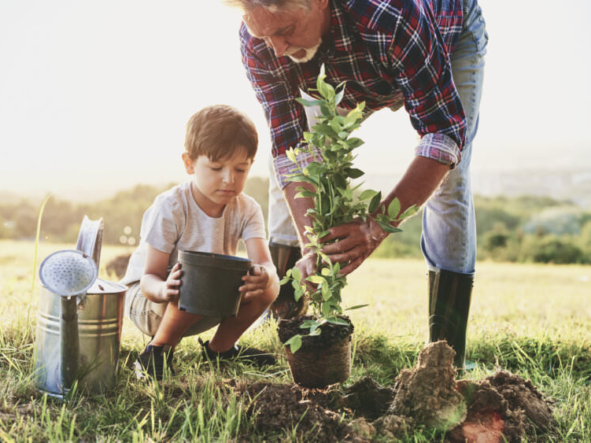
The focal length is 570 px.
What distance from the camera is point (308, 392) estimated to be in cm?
197

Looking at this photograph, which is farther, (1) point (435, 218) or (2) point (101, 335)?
(1) point (435, 218)

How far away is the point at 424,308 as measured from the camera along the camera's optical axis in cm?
426

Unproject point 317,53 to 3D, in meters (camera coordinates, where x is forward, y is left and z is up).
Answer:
(2.31, -0.09, 0.68)

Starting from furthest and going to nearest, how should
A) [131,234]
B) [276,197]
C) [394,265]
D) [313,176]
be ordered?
1. [394,265]
2. [131,234]
3. [276,197]
4. [313,176]

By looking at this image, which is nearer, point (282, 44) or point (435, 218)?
point (282, 44)

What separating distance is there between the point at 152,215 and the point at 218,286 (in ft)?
2.16

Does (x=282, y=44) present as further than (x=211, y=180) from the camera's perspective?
No

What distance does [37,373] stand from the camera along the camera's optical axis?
192 cm

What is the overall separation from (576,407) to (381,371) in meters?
0.76

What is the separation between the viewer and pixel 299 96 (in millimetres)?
2611

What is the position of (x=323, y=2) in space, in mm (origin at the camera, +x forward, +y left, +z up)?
(2017, -99, 773)

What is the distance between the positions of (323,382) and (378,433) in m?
0.30

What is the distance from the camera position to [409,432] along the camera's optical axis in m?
1.74

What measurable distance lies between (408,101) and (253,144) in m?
0.65

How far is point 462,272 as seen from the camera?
2600 mm

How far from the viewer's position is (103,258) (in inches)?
212

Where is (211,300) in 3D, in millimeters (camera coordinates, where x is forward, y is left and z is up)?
(1957, 293, -276)

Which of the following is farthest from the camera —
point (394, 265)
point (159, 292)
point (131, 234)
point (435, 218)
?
point (394, 265)

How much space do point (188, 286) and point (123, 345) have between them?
2.71 ft

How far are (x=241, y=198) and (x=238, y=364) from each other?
2.42ft

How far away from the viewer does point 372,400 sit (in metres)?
1.96

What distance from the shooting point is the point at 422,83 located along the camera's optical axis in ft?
6.74
